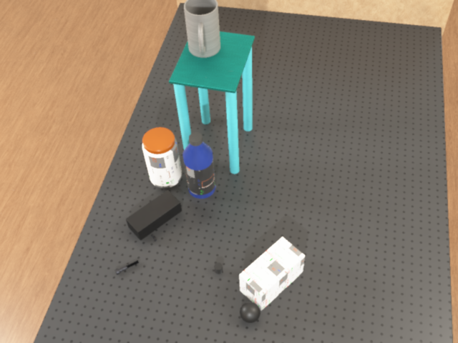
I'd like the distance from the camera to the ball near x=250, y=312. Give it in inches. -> 44.6 inches
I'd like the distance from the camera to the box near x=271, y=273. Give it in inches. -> 45.2 inches
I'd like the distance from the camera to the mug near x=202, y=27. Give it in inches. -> 45.4 inches
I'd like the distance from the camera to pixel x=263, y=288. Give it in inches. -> 44.4 inches
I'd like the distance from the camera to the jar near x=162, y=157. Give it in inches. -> 50.7 inches
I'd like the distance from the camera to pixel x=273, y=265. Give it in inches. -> 45.6 inches
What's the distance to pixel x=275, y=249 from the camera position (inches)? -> 46.5 inches
